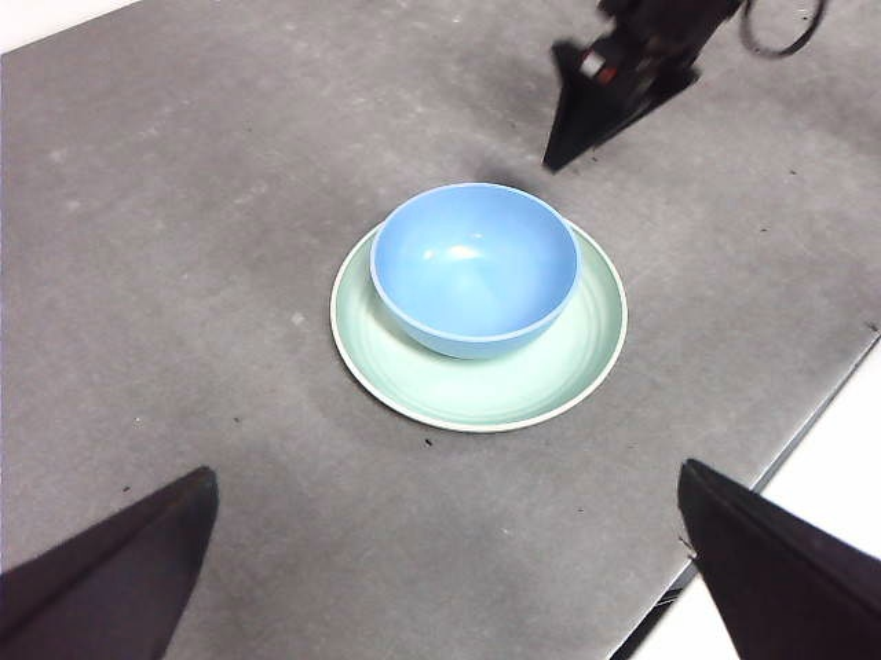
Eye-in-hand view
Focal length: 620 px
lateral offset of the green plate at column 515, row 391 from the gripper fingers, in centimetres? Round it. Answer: 4 cm right
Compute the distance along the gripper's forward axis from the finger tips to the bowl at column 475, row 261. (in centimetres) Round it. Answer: 35 cm
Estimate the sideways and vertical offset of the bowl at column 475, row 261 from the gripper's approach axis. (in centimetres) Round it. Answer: 2 cm right, 4 cm down
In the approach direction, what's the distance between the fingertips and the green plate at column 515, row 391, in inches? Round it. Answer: 10 in
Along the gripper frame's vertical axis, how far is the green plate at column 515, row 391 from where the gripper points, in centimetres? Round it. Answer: 11 cm down
